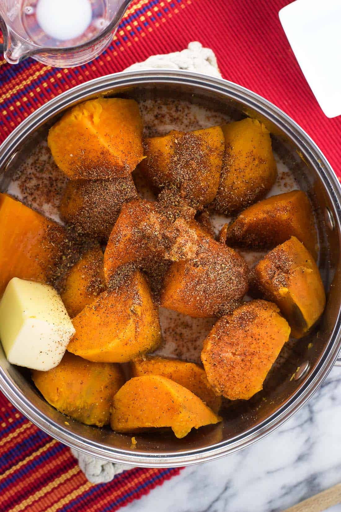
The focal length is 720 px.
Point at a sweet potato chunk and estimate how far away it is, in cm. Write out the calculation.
Location: (158, 407)
Endpoints: (112, 402), (221, 418)
Span in the image = √((221 − 112)² + (418 − 402)²) = 110 px
Real span ≈ 6.3 cm
Distance = focal length × real span / span in the image = 720 × 6.3 / 110 = 41.2 cm
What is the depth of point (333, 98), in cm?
45.6
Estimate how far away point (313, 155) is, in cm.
41.7
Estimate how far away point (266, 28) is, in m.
0.461
